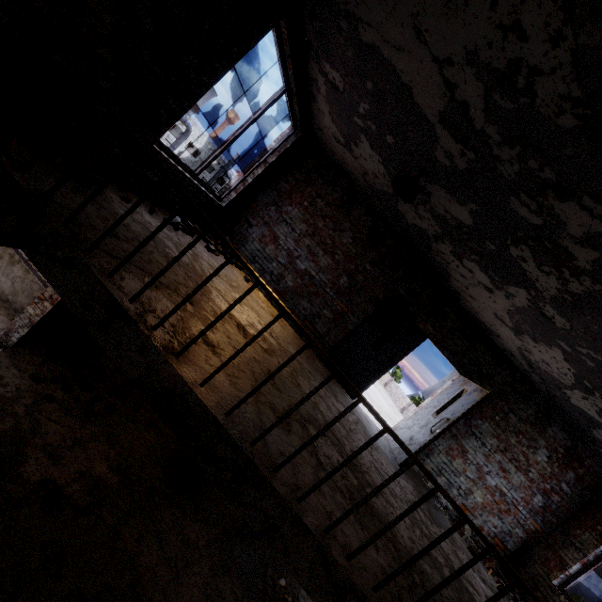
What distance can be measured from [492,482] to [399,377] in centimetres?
7271

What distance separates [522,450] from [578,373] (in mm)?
2980

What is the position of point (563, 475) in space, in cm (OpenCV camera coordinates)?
(572, 380, 655)

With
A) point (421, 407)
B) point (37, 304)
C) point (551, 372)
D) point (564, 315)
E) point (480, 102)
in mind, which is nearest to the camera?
point (480, 102)

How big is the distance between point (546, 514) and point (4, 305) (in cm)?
1186

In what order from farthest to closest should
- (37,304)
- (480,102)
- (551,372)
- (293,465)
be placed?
(551,372) → (37,304) → (480,102) → (293,465)

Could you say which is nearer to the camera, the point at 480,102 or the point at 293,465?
the point at 293,465

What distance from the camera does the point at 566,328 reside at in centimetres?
403

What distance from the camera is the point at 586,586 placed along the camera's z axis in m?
71.1

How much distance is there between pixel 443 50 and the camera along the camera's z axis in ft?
8.41

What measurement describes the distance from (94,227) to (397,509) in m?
4.50

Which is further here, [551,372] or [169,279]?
[551,372]

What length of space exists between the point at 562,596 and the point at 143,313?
349 inches

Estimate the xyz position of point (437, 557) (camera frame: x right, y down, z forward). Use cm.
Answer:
(167, 312, 367)

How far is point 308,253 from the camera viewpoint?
22.7 ft

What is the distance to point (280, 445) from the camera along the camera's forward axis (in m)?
2.45

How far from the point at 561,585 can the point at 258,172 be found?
10202mm

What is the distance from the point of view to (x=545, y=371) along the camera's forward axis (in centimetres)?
558

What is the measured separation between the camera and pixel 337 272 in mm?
6879

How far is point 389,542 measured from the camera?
9.29 feet

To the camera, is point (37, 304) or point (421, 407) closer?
point (37, 304)

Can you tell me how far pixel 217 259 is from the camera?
18.8 ft

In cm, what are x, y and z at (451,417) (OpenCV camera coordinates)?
(285, 221, 573)
